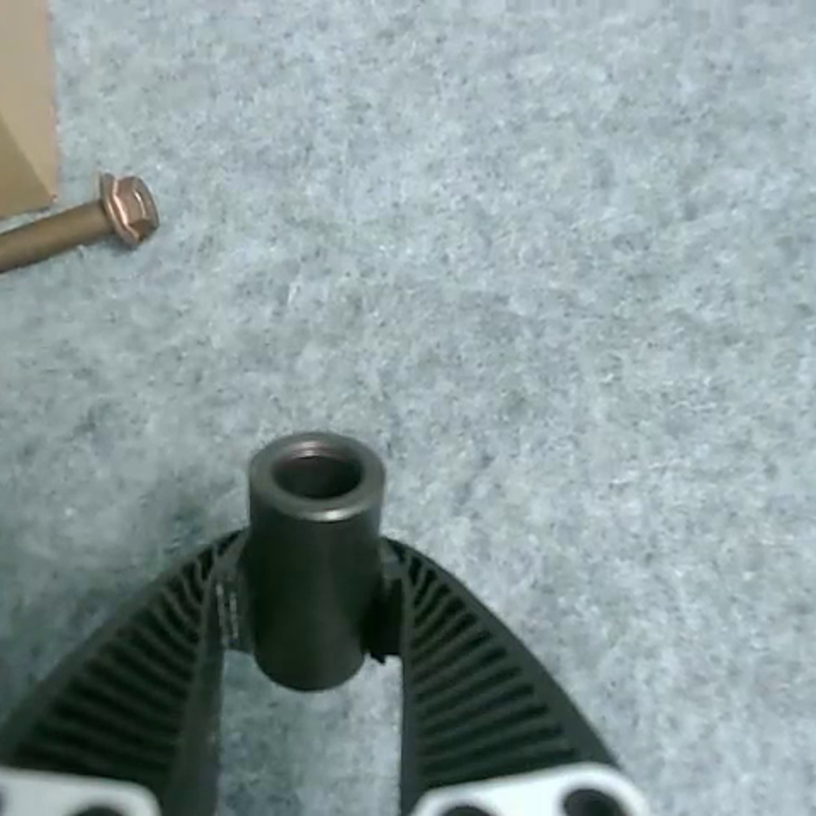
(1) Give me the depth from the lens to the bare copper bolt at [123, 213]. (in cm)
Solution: Its depth is about 20.7 cm.
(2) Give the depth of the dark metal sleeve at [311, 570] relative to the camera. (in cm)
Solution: Maybe 10.9 cm.
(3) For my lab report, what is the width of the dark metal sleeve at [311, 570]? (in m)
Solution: Around 0.021 m, I'd say.
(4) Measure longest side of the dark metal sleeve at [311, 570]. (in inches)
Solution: Roughly 1.6 in at its longest.
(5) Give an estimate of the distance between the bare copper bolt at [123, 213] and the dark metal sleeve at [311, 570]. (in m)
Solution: 0.137 m
